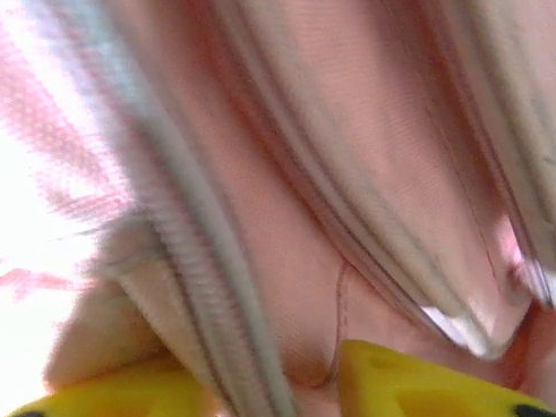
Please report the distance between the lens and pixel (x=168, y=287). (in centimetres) 6.6 centimetres
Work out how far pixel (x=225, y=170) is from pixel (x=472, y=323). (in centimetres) 7.9 centimetres
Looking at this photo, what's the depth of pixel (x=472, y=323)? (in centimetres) 11.4 centimetres
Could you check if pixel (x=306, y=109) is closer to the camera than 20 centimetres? Yes
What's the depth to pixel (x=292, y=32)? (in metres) 0.071 metres
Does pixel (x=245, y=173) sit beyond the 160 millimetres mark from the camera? No
